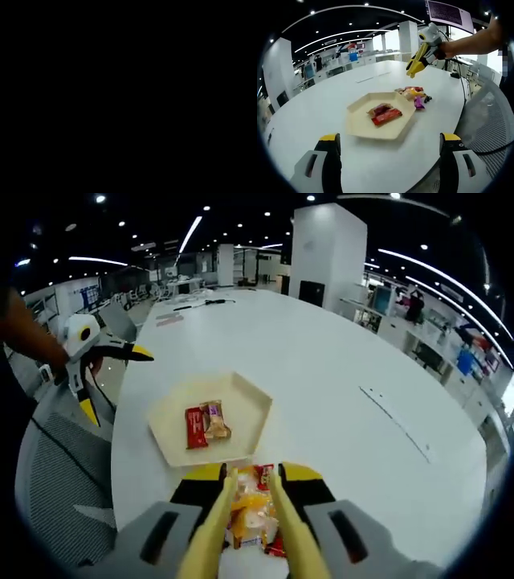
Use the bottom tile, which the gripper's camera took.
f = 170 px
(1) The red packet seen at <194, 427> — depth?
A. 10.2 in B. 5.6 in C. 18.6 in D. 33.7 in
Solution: A.
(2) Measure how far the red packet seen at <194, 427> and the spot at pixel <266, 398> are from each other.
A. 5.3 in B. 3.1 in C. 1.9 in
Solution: A.
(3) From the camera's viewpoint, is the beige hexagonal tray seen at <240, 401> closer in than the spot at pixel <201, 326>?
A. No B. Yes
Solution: B.
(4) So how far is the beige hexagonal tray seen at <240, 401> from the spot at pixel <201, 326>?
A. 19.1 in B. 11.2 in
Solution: A.
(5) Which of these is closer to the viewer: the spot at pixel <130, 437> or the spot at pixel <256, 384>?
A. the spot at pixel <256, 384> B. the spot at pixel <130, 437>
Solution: B.
